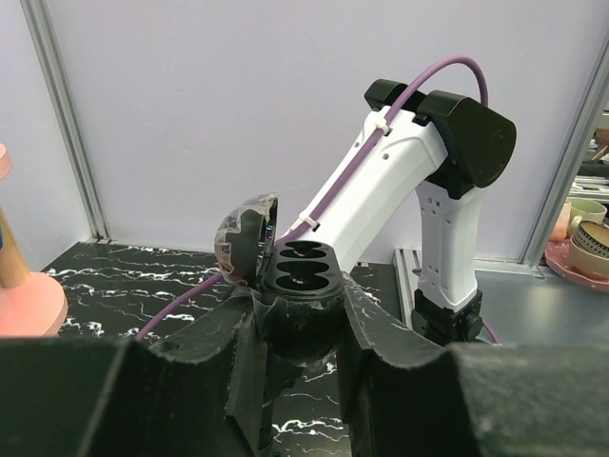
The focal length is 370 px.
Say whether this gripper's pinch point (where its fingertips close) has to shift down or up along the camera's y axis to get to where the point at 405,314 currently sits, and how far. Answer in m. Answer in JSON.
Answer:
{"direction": "down", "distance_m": 0.133}

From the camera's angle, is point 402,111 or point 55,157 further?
point 55,157

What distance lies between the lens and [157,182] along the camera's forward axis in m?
0.853

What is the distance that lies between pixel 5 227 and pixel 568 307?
2.944 ft

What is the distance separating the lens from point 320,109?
2.398ft

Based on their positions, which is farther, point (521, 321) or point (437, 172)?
point (521, 321)

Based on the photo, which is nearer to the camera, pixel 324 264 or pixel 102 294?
pixel 324 264

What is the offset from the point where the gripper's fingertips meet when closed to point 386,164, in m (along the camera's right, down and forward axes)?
(0.066, -0.073, 0.143)

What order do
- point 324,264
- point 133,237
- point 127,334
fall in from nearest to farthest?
point 324,264
point 127,334
point 133,237

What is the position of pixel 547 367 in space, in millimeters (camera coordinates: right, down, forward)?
(22, 12, 33)

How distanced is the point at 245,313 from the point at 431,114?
0.246 metres

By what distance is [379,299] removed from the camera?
718mm

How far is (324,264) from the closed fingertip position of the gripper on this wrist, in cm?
2.1

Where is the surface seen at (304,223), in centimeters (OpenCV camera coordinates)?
(-0.1, -0.7, 30.5)

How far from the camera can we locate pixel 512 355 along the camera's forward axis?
34 mm

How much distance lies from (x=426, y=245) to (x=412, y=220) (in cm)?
40.2

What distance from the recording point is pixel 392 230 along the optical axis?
857mm

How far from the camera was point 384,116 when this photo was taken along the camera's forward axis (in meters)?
0.309

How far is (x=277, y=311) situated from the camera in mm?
103

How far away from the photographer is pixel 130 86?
751 mm

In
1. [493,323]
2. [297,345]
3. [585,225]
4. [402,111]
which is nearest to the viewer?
[297,345]

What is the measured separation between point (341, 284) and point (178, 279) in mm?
698

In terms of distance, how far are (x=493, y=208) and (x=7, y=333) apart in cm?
83.1

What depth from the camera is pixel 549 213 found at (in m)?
0.770

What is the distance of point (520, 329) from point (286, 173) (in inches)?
21.29

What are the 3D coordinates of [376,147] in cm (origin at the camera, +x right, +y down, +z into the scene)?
(5.8, -7.0, 30.4)

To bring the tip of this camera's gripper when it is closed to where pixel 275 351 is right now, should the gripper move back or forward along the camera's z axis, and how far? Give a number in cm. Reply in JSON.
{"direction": "back", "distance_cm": 4.2}
